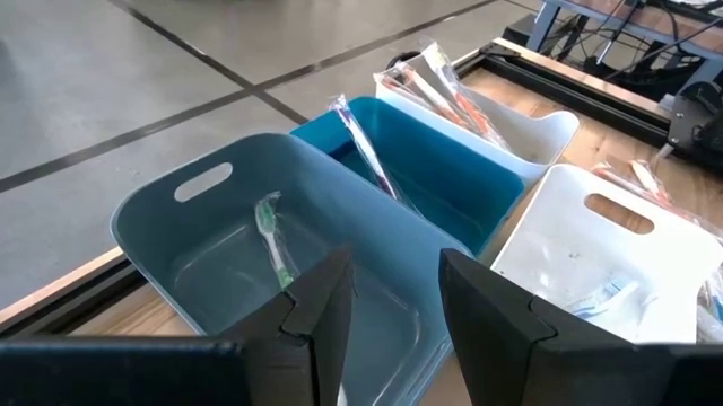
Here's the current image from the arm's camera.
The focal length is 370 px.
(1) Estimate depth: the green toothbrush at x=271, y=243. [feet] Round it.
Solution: approx. 1 ft
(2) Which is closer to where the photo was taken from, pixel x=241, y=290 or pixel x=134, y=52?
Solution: pixel x=241, y=290
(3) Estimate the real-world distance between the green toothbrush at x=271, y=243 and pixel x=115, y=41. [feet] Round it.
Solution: approx. 9 ft
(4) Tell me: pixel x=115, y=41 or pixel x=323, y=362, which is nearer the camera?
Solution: pixel x=323, y=362
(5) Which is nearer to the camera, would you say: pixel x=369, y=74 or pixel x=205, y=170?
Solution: pixel x=205, y=170
